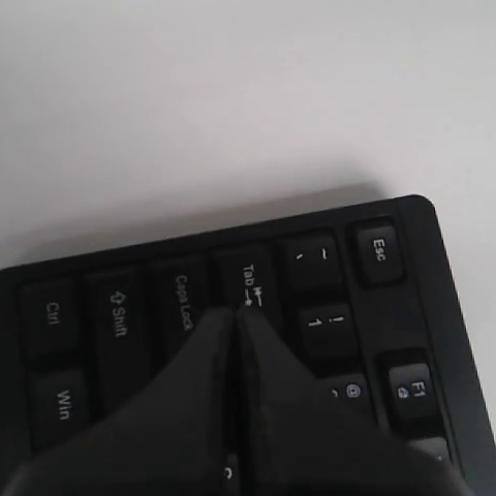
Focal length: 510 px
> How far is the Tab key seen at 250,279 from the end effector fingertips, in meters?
Something like 0.034 m.
